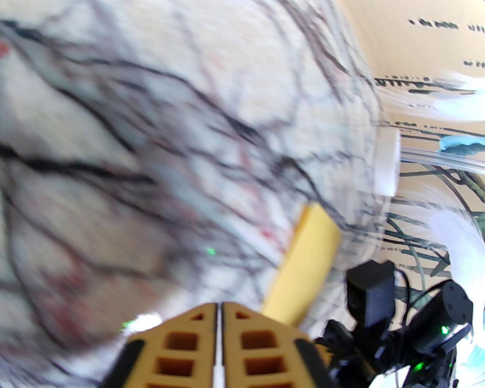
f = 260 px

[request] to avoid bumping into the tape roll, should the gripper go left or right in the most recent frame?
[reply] left
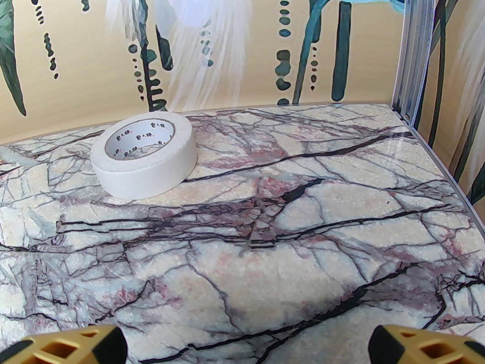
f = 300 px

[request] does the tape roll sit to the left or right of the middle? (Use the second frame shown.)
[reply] left
